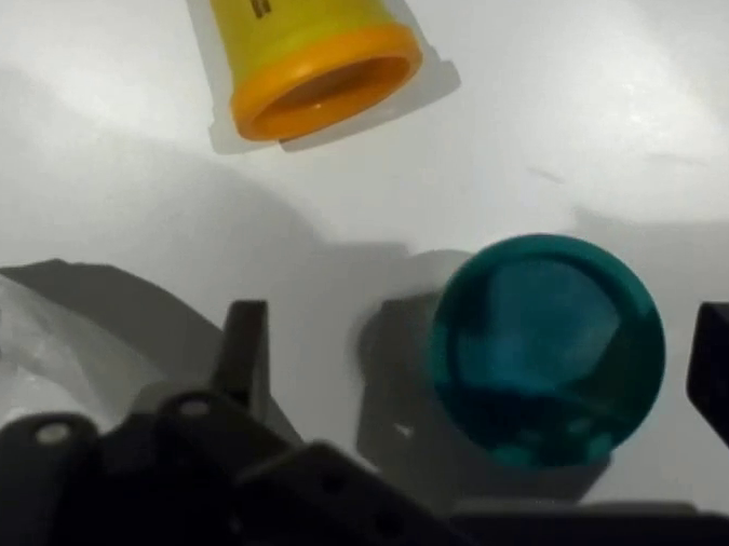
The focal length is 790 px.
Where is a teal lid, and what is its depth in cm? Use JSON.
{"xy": [547, 351], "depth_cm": 17.7}
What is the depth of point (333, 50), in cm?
17.6
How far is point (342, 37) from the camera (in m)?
0.177
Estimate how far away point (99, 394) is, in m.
0.171
